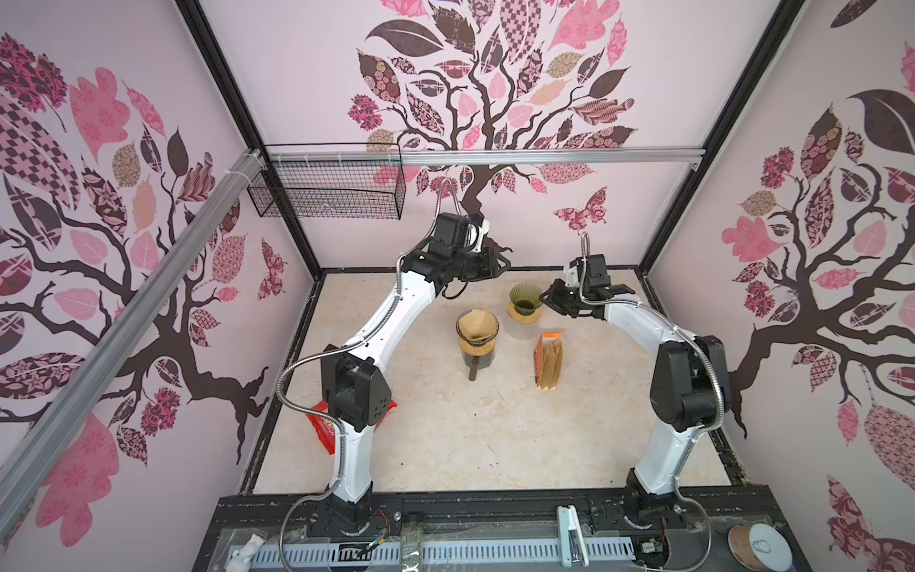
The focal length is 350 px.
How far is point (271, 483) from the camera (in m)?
0.798
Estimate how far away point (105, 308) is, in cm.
53.6
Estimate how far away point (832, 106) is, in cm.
64.3
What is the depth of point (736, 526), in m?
0.740
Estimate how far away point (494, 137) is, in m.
0.926
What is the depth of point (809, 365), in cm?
69.0
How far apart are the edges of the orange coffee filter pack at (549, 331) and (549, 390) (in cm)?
16.1
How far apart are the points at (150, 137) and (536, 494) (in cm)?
104.3
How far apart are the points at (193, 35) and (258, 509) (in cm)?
100.5
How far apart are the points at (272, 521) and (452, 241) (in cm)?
72.1
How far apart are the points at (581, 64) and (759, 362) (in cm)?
80.5
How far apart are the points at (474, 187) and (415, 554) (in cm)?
92.2
